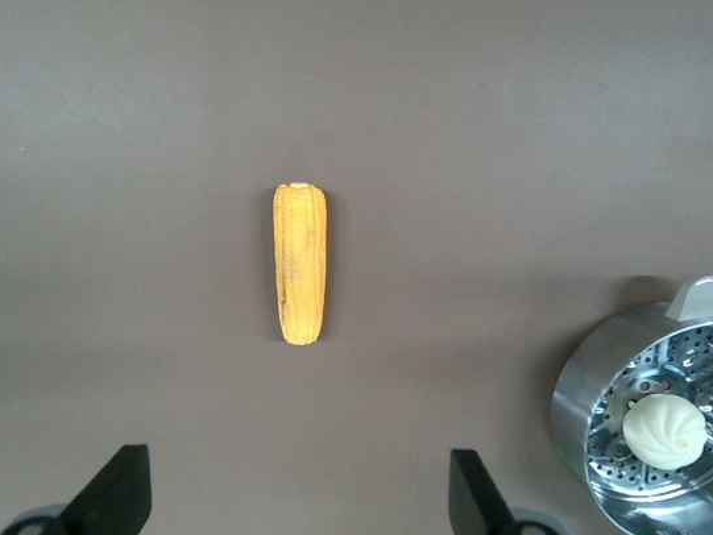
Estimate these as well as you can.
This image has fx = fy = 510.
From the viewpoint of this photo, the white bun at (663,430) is 52.6 cm away.
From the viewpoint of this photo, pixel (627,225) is 53.1 cm away.
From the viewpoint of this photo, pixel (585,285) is 54.0 cm away.
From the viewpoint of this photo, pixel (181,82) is 47.7 cm away.
